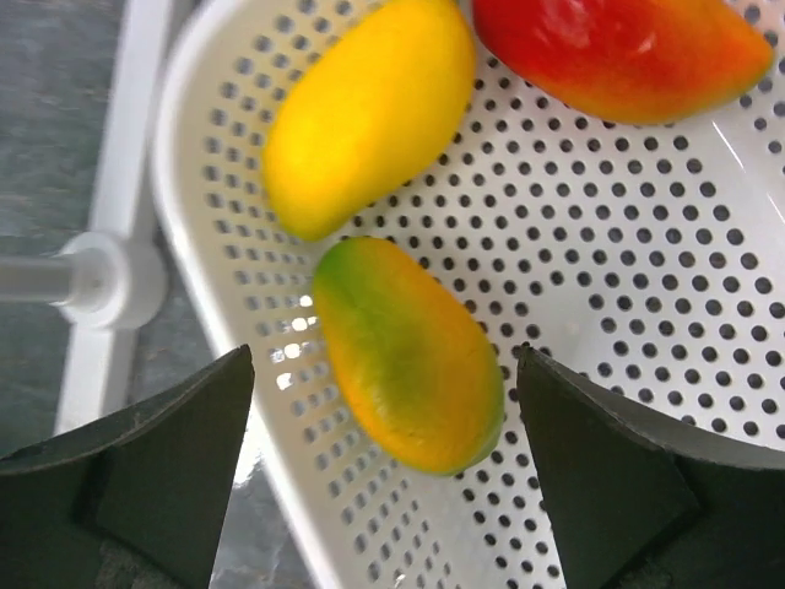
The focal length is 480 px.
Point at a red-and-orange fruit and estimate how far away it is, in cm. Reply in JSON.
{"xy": [620, 50], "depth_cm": 17.5}
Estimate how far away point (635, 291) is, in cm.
22.1
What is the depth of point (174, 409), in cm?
9.7
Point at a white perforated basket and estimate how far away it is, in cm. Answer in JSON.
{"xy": [638, 282], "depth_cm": 22.3}
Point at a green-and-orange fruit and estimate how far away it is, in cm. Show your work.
Pixel: (411, 356)
Opposite edges: (334, 247), (477, 462)
Apparent size = sqrt((477 - 334)^2 + (462 - 247)^2) = 258 px
True size: about 10.9 cm
Distance from the camera = focal length * true size / apparent size = 480 * 10.9 / 258 = 20.3 cm
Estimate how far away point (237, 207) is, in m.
0.22
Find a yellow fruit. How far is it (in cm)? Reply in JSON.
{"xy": [369, 111], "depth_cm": 19.5}
